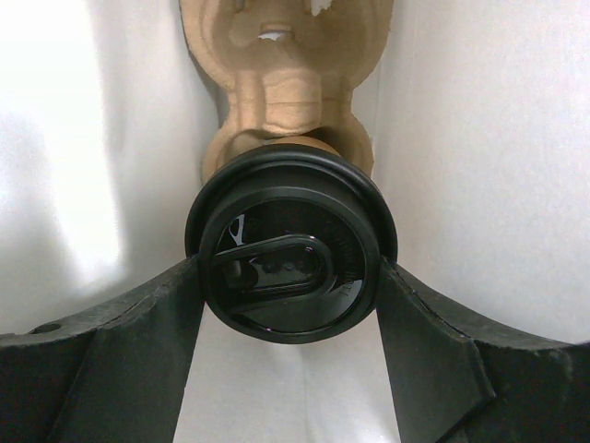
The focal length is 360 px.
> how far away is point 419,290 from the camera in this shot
Its depth is about 10.5 cm.
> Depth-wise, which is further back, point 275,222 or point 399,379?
Looks like point 275,222.
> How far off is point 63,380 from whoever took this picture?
Its depth is about 6.2 cm.
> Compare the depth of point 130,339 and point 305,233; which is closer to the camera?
Pretty sure it's point 130,339.
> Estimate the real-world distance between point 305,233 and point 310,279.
Roughly 1.9 cm in a straight line.
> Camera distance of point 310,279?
That's 14.1 cm.
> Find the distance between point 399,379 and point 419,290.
Around 3.0 cm, point to point.
